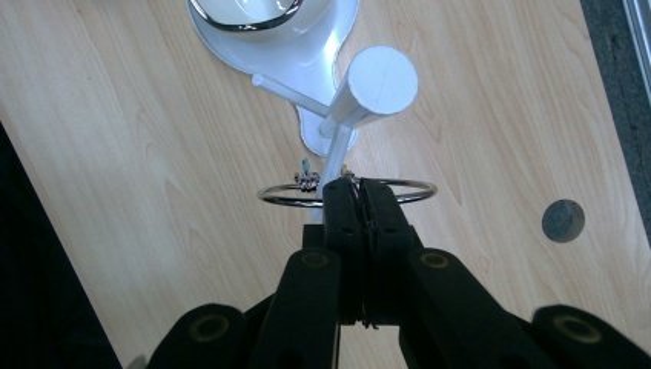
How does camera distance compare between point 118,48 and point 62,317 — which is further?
point 62,317

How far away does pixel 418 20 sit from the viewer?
338mm

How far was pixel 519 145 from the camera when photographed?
35.9 centimetres

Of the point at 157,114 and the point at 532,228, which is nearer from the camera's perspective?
the point at 157,114

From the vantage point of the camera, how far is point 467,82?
0.348m

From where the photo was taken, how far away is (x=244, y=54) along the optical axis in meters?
0.321

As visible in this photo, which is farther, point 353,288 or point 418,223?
point 418,223

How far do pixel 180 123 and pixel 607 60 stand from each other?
117.9 cm

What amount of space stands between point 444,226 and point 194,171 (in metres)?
0.272

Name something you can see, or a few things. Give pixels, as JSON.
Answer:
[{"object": "metal key ring", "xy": [297, 202]}]

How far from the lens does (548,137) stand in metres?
0.360

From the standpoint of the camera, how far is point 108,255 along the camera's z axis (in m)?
0.345

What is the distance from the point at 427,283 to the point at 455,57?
13.35 inches

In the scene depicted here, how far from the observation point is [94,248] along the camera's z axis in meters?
0.343

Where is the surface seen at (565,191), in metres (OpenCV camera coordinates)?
(0.268, 0.008, 0.368)

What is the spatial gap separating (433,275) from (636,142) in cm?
130.3

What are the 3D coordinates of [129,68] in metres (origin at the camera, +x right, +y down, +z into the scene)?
(-0.193, -0.114, 0.328)

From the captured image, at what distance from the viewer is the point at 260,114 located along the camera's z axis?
340mm
